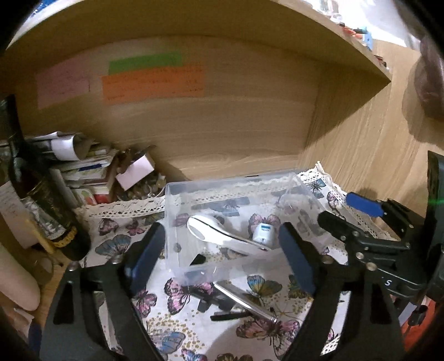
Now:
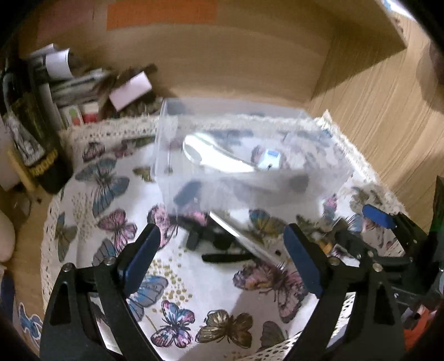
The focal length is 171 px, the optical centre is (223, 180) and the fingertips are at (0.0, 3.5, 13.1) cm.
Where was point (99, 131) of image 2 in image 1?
[111, 210]
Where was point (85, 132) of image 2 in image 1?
[98, 210]
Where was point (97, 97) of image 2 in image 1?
[105, 181]
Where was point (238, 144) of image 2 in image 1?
[237, 215]
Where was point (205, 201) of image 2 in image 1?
[210, 273]
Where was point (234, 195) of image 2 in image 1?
[234, 265]
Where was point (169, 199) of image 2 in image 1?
[180, 273]
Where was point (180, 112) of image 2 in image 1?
[182, 191]
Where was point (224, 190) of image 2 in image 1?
[225, 262]
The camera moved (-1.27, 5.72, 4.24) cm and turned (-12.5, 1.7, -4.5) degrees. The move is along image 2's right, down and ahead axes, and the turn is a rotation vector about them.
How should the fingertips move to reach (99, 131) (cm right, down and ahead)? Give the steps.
In image 1: (111, 210)
Lens distortion: too large to triangulate
Depth by eye: about 20.6 cm
Right of the camera: about -19.1 cm
Down from the camera: about -7.5 cm
From the fingertips = (right, down, depth) - fingertips = (-19.1, -7.5, 20.6) - (0.0, 3.5, 13.1) = (-19.1, -11.0, 7.5) cm
If I closed now, would that point be between the fingertips? no
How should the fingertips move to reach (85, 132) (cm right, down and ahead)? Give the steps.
In image 1: (98, 210)
Lens distortion: too large to triangulate
Depth by eye: about 19.2 cm
Right of the camera: about -21.2 cm
Down from the camera: about -7.3 cm
From the fingertips = (right, down, depth) - fingertips = (-21.2, -7.3, 19.2) - (0.0, 3.5, 13.1) = (-21.2, -10.8, 6.1) cm
If I closed now, would that point be between the fingertips? no
